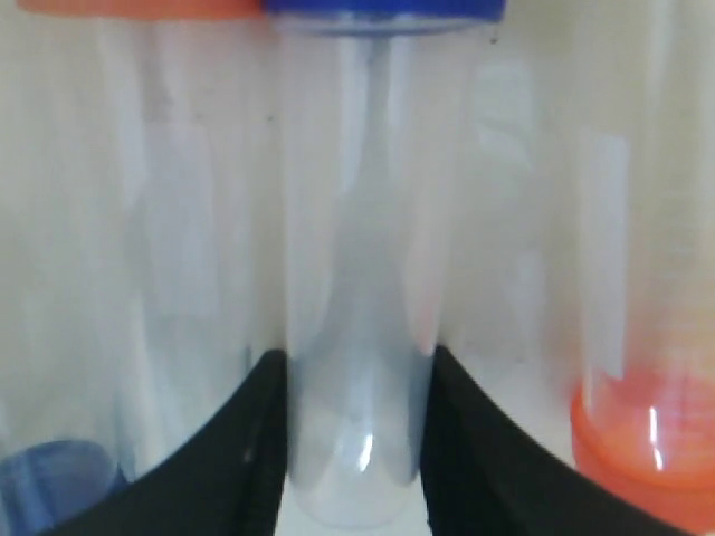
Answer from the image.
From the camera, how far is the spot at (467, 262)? Approx. 11.3 cm.
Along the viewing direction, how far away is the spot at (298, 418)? Approx. 10.7 cm.
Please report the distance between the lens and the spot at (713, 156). Approx. 9.5 cm.
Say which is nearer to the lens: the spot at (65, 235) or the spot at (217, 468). The spot at (217, 468).
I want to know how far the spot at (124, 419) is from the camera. Approx. 13.9 cm.
